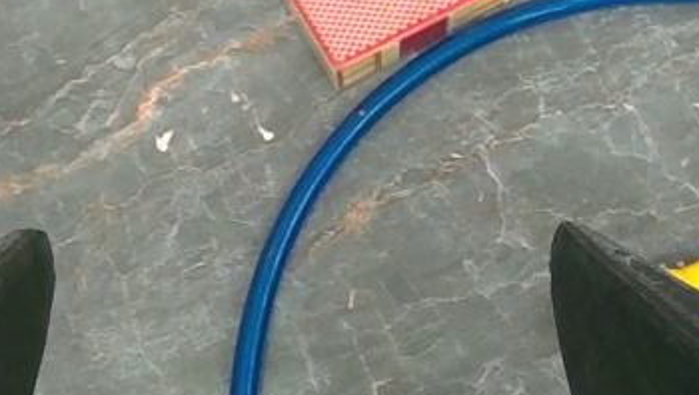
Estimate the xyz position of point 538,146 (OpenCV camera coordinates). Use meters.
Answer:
(0.082, -0.023, 0.384)

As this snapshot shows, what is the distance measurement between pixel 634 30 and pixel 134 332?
0.26 meters

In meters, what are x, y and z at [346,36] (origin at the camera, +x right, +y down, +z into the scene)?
(-0.002, -0.072, 0.383)

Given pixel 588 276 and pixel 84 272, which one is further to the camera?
pixel 84 272

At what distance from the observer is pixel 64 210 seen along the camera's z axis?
387 mm

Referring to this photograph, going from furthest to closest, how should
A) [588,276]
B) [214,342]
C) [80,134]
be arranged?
[80,134] > [214,342] > [588,276]

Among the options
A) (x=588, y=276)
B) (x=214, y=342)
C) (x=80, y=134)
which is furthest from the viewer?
(x=80, y=134)

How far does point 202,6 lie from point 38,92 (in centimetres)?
8.9

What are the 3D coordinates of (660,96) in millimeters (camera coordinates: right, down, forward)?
(137, -45, 388)

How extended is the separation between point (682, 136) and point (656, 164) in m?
0.02

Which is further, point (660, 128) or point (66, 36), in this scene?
point (66, 36)

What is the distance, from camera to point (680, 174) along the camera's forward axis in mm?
376

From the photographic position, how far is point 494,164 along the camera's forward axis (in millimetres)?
382

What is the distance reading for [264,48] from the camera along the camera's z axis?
1.335 feet

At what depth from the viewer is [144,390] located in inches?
14.18

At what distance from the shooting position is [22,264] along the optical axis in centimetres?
13.2

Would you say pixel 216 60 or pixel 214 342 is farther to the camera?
pixel 216 60

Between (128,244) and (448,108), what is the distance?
0.15 m

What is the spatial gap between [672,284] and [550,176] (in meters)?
0.27

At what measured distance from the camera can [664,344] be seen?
0.344 ft

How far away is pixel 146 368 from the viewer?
1.190 ft

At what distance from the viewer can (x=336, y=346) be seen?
36.1 centimetres

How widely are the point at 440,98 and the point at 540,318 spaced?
0.11 meters
